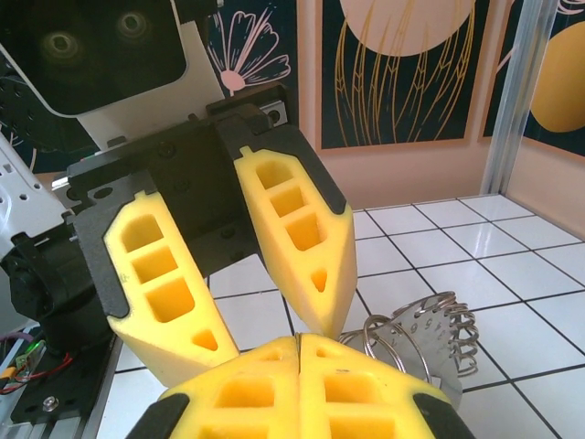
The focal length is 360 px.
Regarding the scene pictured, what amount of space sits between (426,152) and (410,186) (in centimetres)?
7.6

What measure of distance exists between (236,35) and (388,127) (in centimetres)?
33.0

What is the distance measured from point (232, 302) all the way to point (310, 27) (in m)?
0.47

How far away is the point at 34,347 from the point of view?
0.41 meters

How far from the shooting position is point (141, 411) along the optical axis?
34.3cm

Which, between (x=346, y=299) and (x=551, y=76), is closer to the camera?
(x=346, y=299)

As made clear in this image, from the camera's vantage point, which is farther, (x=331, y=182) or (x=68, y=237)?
(x=68, y=237)

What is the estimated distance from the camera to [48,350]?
39.4 centimetres

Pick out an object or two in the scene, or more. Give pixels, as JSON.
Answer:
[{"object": "coil", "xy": [443, 343]}]

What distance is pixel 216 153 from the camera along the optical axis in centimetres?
13.8

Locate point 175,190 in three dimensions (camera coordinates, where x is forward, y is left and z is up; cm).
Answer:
(13.9, 4.5, 1.3)

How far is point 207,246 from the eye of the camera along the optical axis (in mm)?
156

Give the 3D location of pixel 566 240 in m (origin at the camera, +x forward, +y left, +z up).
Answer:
(0.587, -0.450, -0.029)

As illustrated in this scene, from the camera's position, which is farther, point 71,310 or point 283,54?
point 283,54

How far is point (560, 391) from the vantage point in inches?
13.66

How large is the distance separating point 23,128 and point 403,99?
0.63m

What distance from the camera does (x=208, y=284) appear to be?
0.52 m

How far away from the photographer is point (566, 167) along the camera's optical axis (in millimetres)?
646
